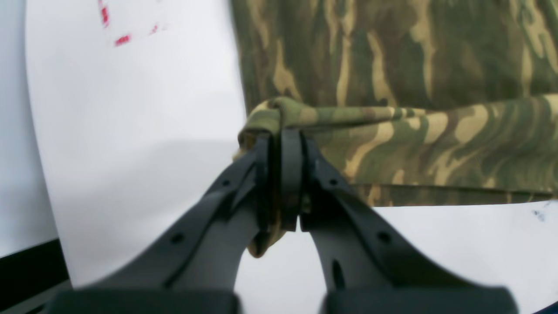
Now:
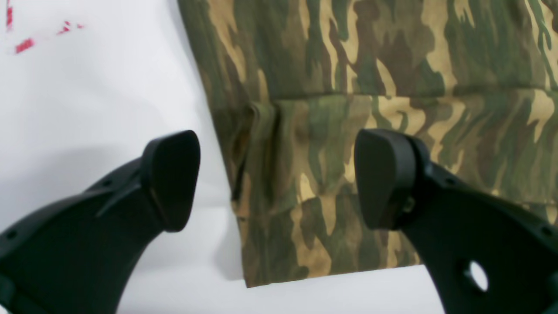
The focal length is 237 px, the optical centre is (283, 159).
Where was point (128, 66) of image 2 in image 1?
[193, 50]
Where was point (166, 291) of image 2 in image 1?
hidden
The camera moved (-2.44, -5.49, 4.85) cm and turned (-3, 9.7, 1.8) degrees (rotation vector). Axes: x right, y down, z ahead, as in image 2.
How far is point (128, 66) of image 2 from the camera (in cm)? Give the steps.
In image 1: (193, 50)
Lens distortion: small
With the camera's turn undone = (193, 50) rotated by (3, -9.7, -1.8) degrees = (136, 28)
Parallax in y = 28 − 66 = -38 px
Pixels from centre = 28 − 159 = -131 px
Depth = (focal length × move down − pixels from centre × move ahead) / parallax = (237 × (-5.49) − (-131) × 4.85) / (-38) = (-1301.13 − (-635.35)) / (-38) = -665.78 / (-38) = 17.5 cm
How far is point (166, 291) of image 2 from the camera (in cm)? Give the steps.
In image 1: hidden, so can't triangulate
Estimated depth ≈ 20.6 cm
